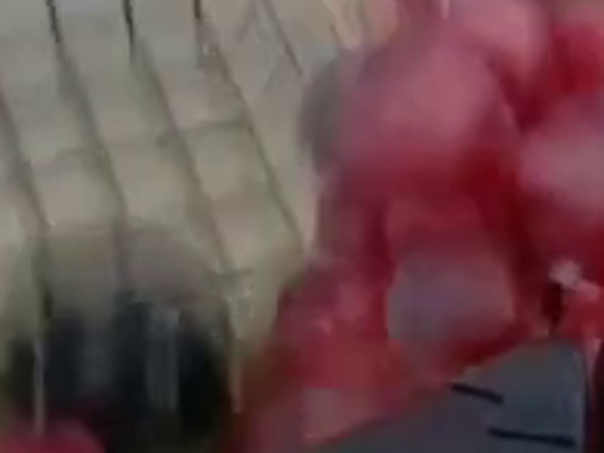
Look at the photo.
Checking: how far is point <365, 235> from point <78, 352>, in cm? Round it. Say it as you would aloud.
Seventeen centimetres

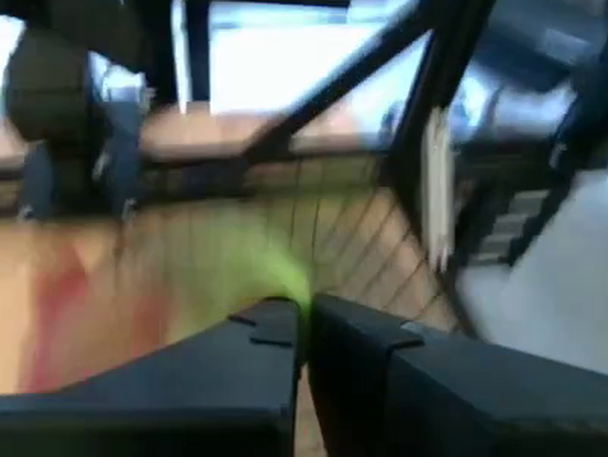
Checking: how far is point <413, 257> from point <164, 59>, in cm? Round it. Say it as you would aloud.
Fifty-eight centimetres

